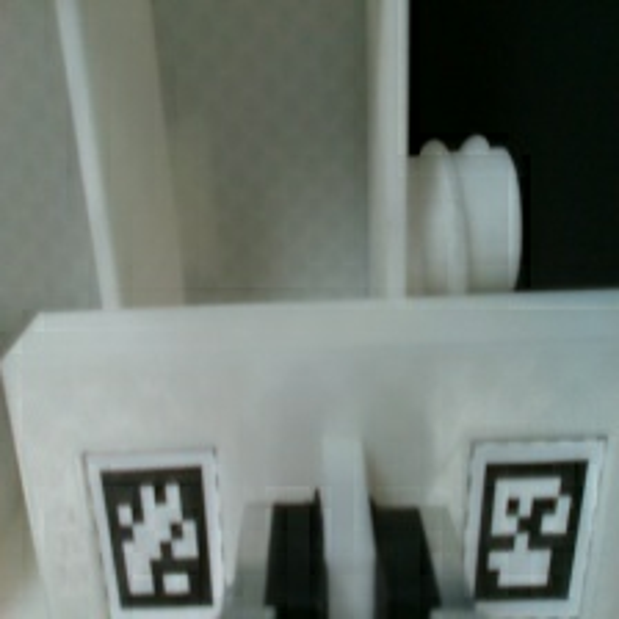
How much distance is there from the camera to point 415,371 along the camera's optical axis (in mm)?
70

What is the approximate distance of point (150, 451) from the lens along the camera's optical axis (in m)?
0.073

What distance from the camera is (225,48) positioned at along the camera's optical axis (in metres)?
0.121

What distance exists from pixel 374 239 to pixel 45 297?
10.4 cm

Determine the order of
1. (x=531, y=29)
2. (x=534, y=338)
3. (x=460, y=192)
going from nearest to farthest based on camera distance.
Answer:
(x=534, y=338) < (x=460, y=192) < (x=531, y=29)

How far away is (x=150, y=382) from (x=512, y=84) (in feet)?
0.347

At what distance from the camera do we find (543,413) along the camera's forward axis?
71 mm

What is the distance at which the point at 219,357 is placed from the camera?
70mm

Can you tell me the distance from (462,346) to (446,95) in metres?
0.067

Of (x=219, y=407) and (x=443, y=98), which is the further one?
(x=443, y=98)

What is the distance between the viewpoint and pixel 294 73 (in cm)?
12.2

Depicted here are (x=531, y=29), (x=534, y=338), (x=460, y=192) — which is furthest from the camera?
(x=531, y=29)

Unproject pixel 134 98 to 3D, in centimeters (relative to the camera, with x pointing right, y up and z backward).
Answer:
(-4.3, 2.8, -10.5)

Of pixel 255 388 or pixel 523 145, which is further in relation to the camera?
pixel 523 145

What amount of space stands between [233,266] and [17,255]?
6.7cm

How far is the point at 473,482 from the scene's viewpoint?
74mm

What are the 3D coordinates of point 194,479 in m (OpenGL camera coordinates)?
(-0.020, -0.017, -0.074)

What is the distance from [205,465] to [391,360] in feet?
0.107

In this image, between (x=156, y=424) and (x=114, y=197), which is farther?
(x=114, y=197)

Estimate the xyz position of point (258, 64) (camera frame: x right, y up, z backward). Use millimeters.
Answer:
(-15, 38, -121)

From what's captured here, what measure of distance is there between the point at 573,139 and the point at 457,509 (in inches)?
3.34

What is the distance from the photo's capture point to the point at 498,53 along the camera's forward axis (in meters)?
0.121

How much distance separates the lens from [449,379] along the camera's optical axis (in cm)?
7.0
